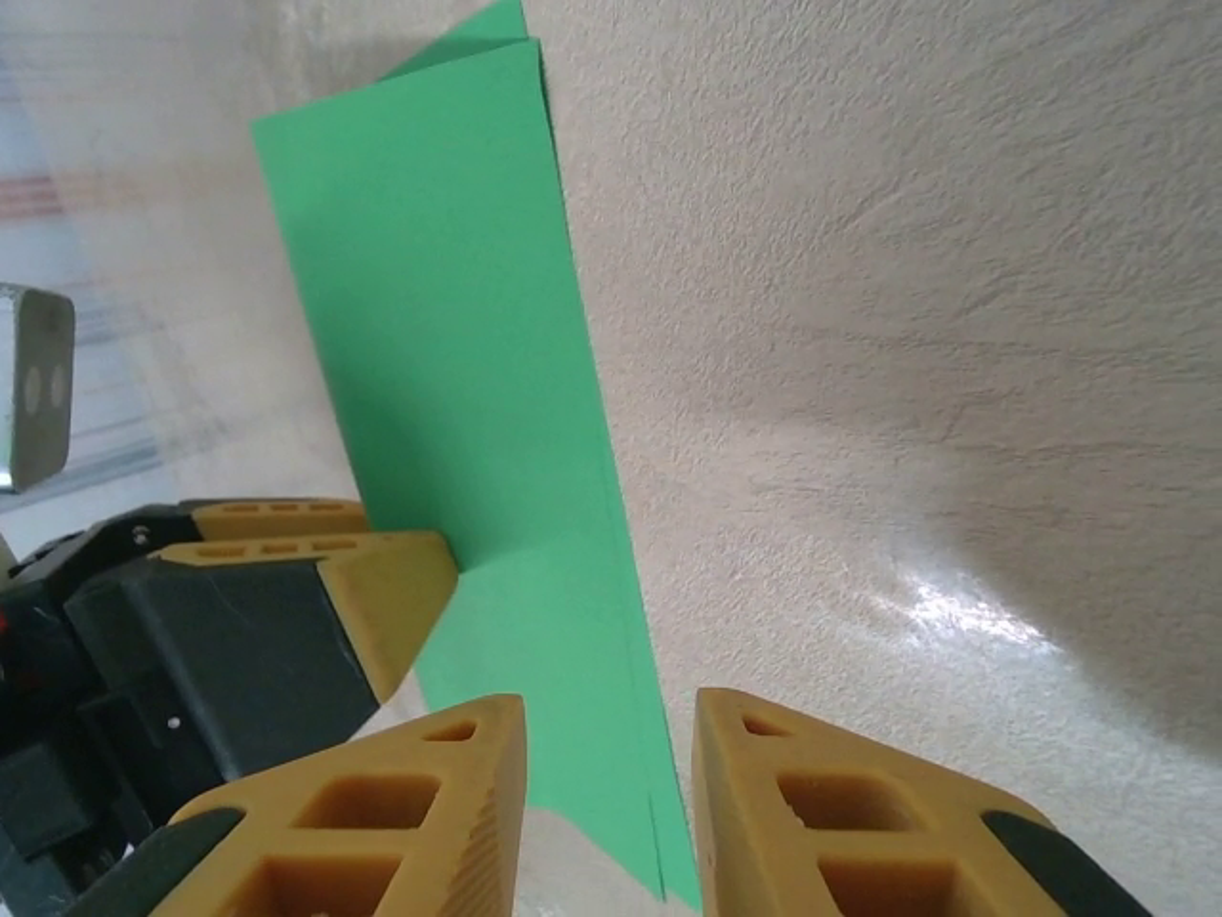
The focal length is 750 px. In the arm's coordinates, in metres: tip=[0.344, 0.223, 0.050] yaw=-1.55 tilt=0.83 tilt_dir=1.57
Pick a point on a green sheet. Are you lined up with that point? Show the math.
Green sheet: at (417, 201)
Where the gripper would land if lowered straight down: (802, 595)
Offset right in the image ≈ -0.096 m
Offset up in the image ≈ 0.051 m
Image right, in the arm's axes = (cos(yaw), sin(yaw)) = (cos(-1.55), sin(-1.55)) = (0.021, -1.000)
Image up, in the arm's axes = (-sin(yaw), cos(yaw)) = (1.000, 0.021)
Move = offset right × image right + offset up × image up = -0.096 × (0.021, -1.000) + 0.051 × (1.000, 0.021) = (0.049, 0.097) m
Goal = tip + move = (0.344, 0.223) + (0.049, 0.097) = (0.393, 0.320) m
Distance to move = √(0.049² + 0.097²) = 0.109 m
Lined up (within 0.02 m)? 0.109 ≥ 0.02, so no
